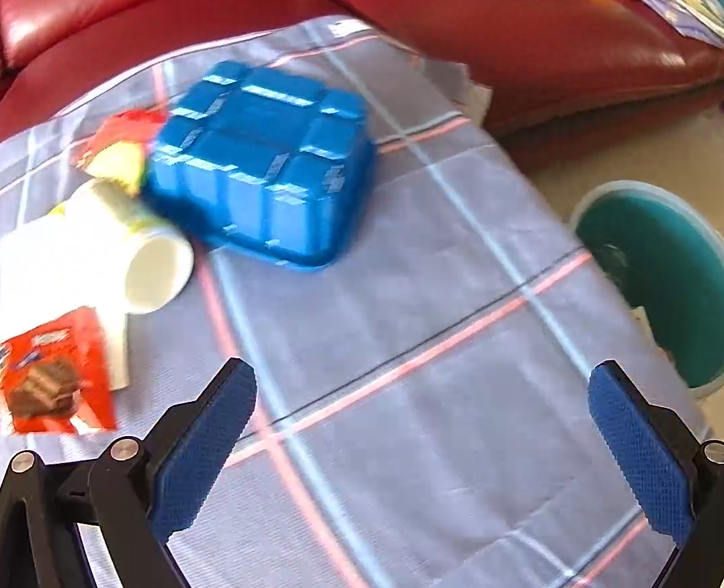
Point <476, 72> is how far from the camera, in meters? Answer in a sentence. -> Looking through the camera, point <476, 72> is about 0.484m away.
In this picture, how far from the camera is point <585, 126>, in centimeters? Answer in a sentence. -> The estimated depth of point <585, 126> from the camera is 67.2cm.
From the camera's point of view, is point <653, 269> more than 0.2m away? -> Yes.
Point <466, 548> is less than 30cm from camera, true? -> Yes.
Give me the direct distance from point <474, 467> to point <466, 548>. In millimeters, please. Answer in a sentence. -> The actual distance between point <474, 467> and point <466, 548> is close to 45mm.
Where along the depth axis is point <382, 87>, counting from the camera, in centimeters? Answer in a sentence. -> In camera coordinates, point <382, 87> has a depth of 33.6cm.
